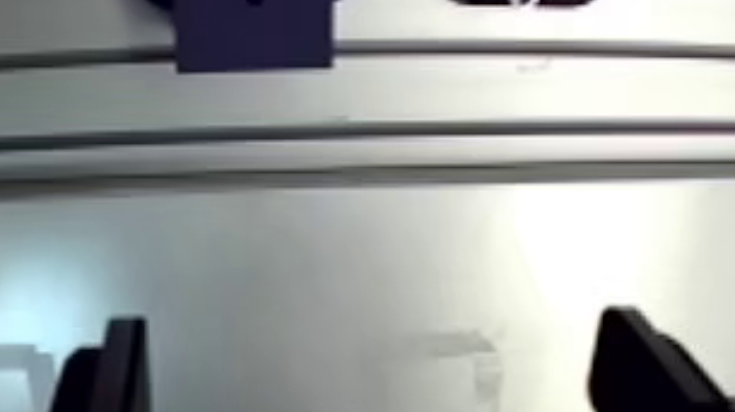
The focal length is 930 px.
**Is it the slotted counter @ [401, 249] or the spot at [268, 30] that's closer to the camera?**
the spot at [268, 30]

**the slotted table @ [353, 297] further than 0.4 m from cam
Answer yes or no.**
yes

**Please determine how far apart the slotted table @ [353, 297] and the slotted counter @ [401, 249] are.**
0.044 m

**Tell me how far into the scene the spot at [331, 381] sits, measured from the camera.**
0.603 m

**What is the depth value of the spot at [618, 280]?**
0.606 m

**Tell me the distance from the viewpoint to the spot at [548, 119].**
0.550 m

